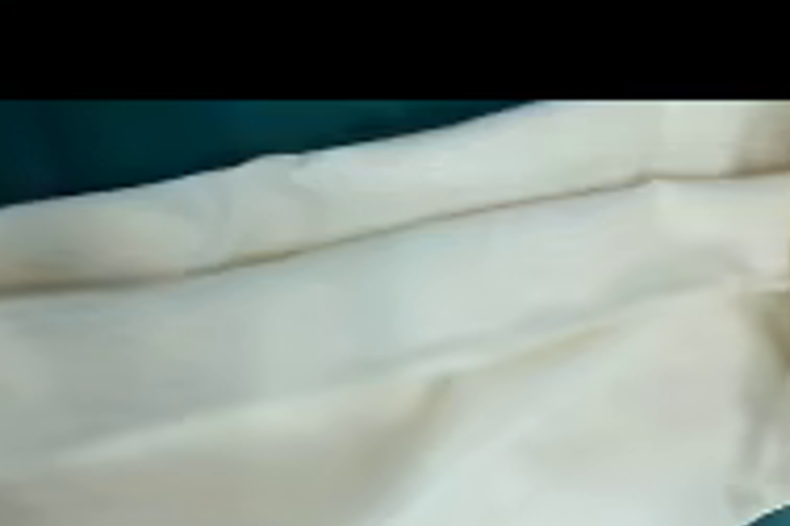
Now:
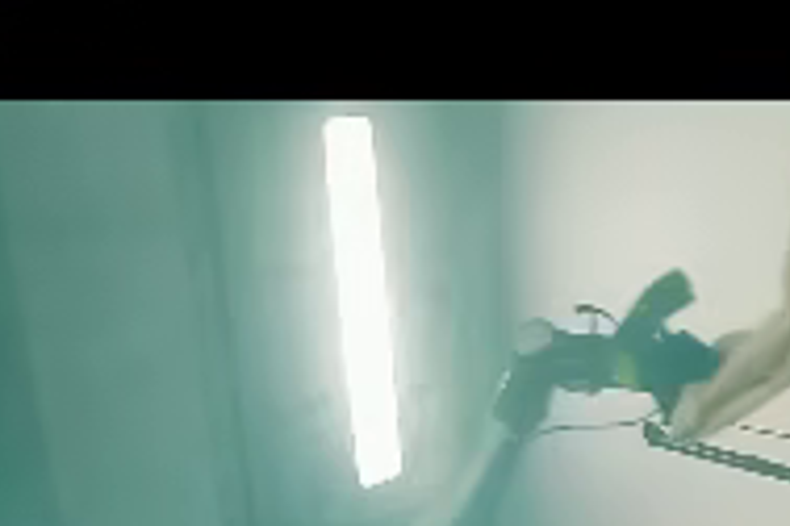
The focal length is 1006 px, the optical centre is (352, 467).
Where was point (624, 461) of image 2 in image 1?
out of view
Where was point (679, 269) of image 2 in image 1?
out of view
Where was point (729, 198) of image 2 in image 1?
out of view
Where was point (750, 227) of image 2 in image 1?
out of view
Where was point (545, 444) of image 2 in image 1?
out of view
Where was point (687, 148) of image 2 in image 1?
out of view
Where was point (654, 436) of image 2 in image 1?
out of view
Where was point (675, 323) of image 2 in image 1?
out of view
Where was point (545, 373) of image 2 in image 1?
out of view
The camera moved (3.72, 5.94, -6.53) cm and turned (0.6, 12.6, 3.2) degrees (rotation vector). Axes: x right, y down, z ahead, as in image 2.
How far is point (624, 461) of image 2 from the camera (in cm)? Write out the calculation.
Match in image 1: out of view, so can't triangulate
Depth by eye ~ 64.5 cm
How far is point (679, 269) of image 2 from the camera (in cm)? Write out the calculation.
Match in image 1: out of view, so can't triangulate
Depth by eye ~ 66.5 cm
